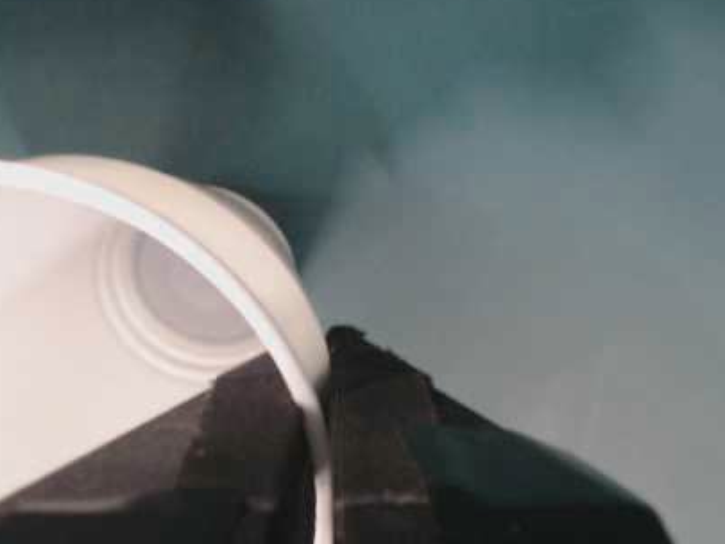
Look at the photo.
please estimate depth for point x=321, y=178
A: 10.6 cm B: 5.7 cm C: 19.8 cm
C
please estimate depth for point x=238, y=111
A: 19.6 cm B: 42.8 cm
A
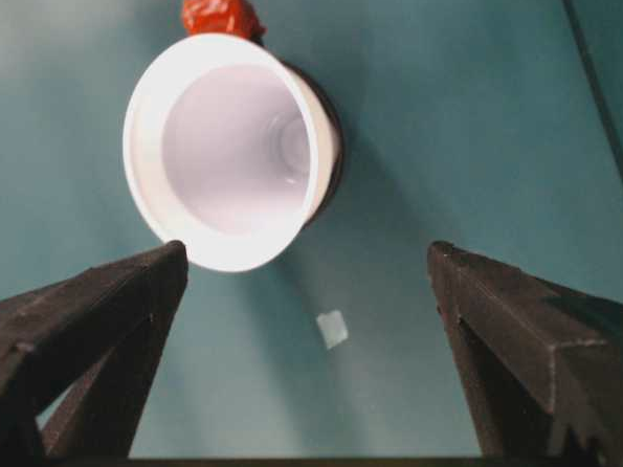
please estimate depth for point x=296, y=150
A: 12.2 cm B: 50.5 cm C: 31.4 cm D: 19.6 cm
C
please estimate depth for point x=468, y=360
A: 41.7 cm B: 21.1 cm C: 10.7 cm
C
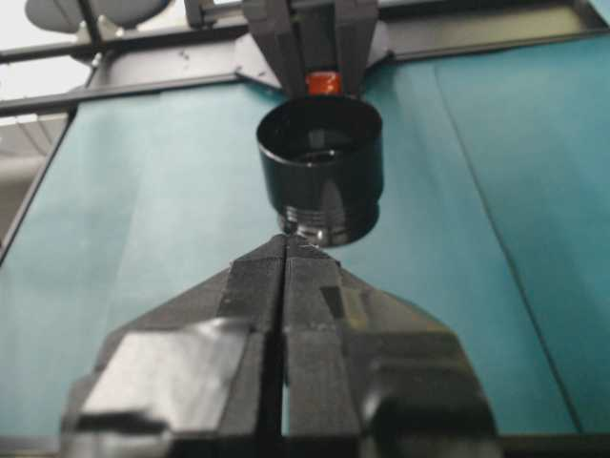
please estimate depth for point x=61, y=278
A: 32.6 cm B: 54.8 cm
B
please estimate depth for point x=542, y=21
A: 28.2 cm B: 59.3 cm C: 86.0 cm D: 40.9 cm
C
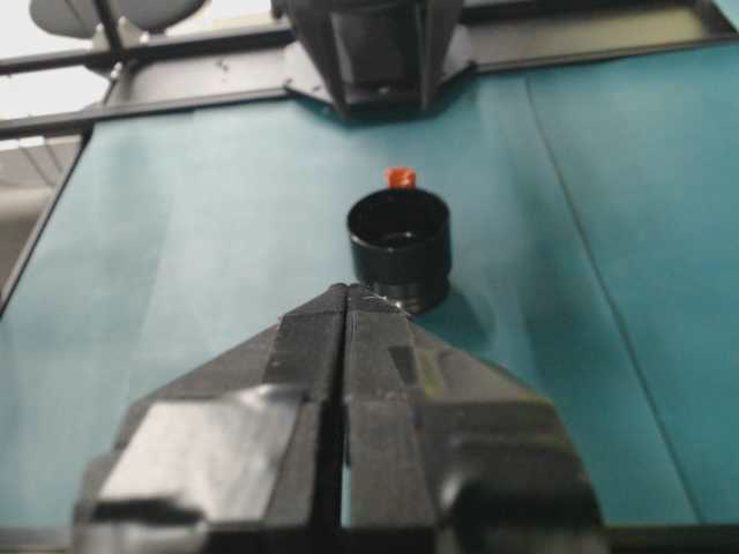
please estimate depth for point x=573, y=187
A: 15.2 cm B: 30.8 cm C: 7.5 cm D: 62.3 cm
D
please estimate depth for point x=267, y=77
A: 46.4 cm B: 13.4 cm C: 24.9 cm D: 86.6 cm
D
